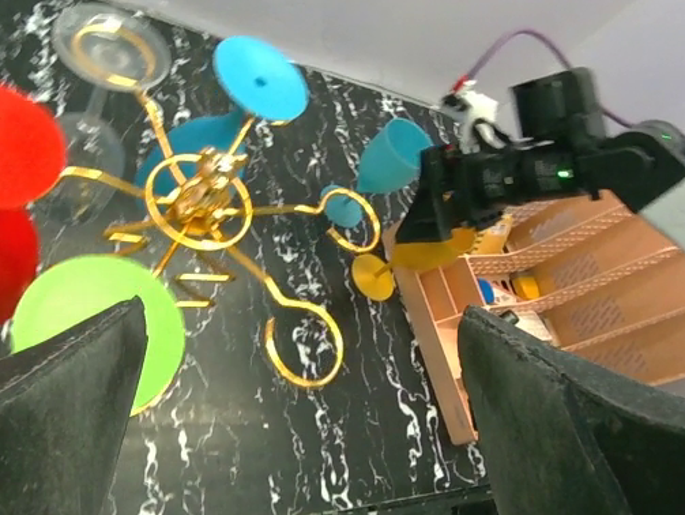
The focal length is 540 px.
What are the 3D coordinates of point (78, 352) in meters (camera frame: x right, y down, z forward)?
(-0.052, 0.019, 0.102)

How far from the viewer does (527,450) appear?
10.3 cm

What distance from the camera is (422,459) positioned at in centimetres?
69.6

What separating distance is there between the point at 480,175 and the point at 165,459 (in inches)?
16.79

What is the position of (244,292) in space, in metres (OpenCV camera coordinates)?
(-0.121, 0.042, 0.652)

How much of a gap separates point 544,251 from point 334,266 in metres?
0.38

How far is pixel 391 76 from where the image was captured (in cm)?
103.7

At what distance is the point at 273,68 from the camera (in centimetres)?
39.0

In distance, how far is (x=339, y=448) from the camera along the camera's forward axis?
0.63 metres

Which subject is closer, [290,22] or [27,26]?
[27,26]

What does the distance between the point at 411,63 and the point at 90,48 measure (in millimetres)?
810

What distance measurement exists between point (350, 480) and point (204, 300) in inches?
10.55

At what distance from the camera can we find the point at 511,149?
55.3cm

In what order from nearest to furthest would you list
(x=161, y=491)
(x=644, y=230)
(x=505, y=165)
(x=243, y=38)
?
(x=243, y=38) < (x=161, y=491) < (x=505, y=165) < (x=644, y=230)

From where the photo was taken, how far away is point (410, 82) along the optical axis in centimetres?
106.5

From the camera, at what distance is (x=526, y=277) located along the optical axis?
3.171ft

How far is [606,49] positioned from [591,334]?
0.53 metres

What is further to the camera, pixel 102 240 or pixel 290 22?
pixel 290 22

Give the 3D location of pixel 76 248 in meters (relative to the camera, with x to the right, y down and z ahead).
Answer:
(-0.286, -0.009, 0.554)

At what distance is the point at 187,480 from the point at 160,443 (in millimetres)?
45

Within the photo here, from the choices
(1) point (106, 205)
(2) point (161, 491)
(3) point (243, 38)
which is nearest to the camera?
(3) point (243, 38)

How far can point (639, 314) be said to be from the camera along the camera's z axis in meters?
0.84

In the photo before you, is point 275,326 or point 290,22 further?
point 290,22
